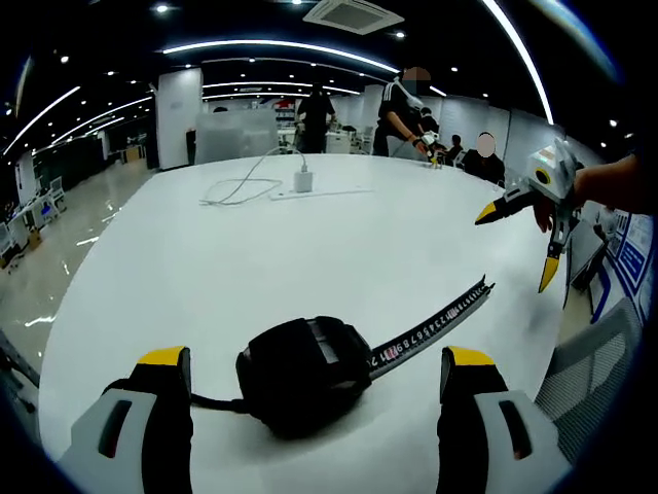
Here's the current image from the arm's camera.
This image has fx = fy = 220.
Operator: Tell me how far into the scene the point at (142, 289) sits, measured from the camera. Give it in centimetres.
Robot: 22.0 centimetres.
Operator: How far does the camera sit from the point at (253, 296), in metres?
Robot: 0.242 metres.
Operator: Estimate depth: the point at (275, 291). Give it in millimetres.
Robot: 253 millimetres.
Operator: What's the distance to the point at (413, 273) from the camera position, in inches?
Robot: 11.9 inches.
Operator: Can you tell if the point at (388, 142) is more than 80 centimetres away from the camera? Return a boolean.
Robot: True
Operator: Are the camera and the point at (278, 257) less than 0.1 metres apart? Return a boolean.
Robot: False
